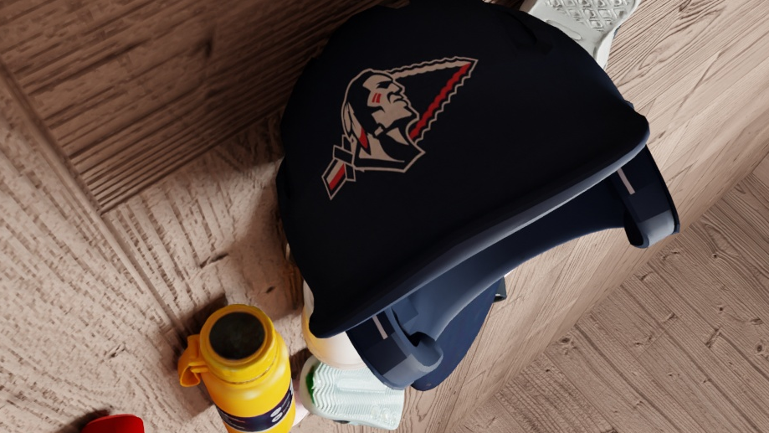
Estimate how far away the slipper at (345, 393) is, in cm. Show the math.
Opposite edges: (299, 384), (403, 404)
Actual size across the line of sight ≈ 13.7 cm
Size in pixels = sqrt((403 - 299)^2 + (404 - 384)^2) = 106 px
Focal length ≈ 770 px
Depth = focal length * actual size / size in pixels = 770 * 13.7 / 106 = 99.5 cm
